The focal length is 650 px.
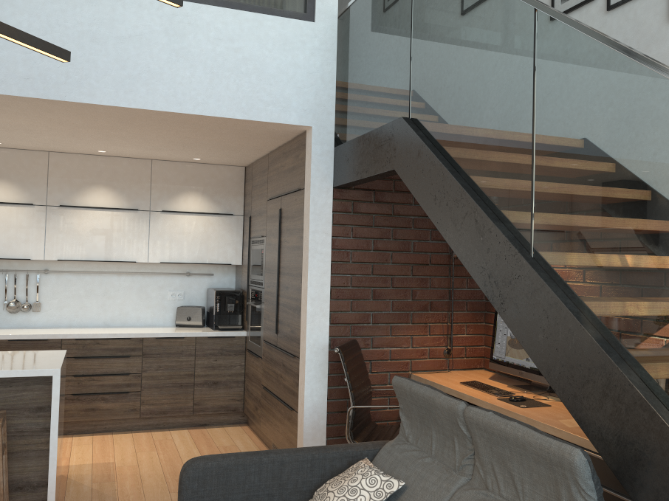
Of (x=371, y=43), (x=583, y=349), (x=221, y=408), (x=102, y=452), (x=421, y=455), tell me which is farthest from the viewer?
(x=221, y=408)

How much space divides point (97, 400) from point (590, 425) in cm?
457

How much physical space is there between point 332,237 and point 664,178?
2.71 m

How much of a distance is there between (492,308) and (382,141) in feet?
5.62

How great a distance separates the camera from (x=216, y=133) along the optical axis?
4661 millimetres

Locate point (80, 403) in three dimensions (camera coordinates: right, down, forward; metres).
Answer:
(-2.12, 1.28, 5.53)

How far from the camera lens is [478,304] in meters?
4.75

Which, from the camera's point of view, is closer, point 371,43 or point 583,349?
point 583,349

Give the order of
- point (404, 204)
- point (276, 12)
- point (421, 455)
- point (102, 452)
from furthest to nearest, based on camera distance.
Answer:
point (102, 452), point (404, 204), point (276, 12), point (421, 455)

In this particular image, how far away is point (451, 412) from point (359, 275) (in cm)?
198

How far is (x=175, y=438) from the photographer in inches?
217

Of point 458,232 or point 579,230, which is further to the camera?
point 458,232

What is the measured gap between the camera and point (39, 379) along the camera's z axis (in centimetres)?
397

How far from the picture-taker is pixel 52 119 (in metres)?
4.35

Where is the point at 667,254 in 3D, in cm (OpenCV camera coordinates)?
(94, 1, 183)

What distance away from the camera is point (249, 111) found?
4191 mm

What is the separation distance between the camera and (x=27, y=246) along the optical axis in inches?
222

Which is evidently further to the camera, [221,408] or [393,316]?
[221,408]

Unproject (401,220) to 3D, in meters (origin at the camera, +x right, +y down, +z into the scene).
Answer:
(0.47, -0.21, 4.55)

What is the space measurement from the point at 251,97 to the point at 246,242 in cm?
215

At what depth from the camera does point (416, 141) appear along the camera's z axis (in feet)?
10.6

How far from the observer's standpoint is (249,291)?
5.96 meters

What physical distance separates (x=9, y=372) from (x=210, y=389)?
236cm
